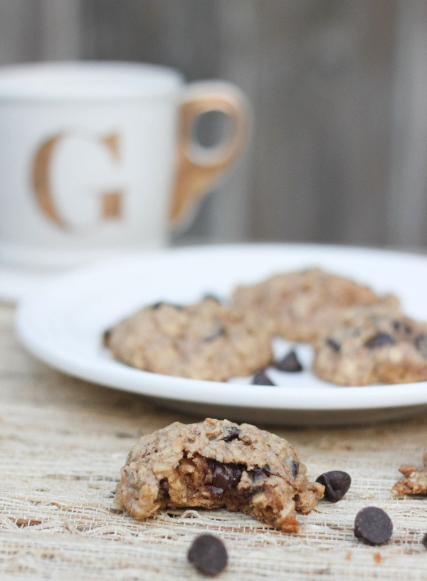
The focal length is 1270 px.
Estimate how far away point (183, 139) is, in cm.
55.8
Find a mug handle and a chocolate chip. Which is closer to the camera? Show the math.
Mug handle: at (199, 156), depth ≈ 56.9 cm
Chocolate chip: at (208, 554), depth ≈ 32.6 cm
Comparison: 32.6 < 56.9
Answer: chocolate chip
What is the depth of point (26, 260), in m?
0.529
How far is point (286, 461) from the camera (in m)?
0.353
